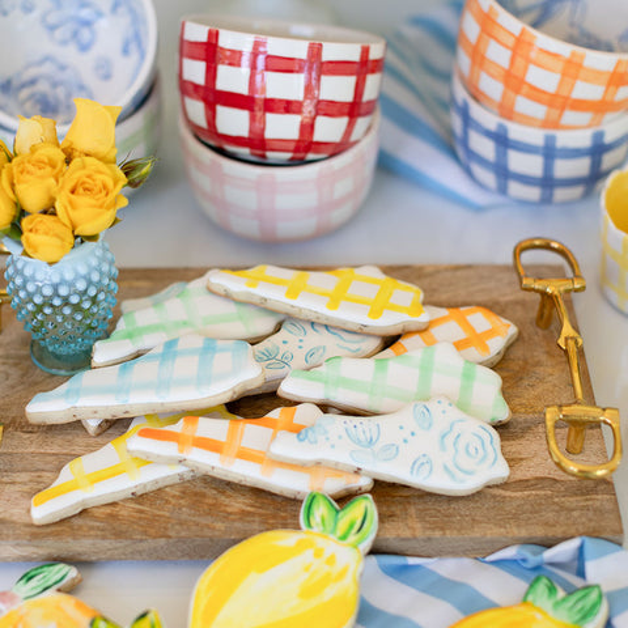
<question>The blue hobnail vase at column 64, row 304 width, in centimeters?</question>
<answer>6.4 centimeters</answer>
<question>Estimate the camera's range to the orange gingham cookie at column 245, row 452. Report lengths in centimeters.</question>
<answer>58.6 centimeters</answer>
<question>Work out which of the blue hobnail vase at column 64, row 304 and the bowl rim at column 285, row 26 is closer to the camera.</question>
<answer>the blue hobnail vase</answer>
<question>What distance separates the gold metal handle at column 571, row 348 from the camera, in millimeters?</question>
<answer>634 millimeters</answer>
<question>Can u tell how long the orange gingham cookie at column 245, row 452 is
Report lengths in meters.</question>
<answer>0.114 meters</answer>
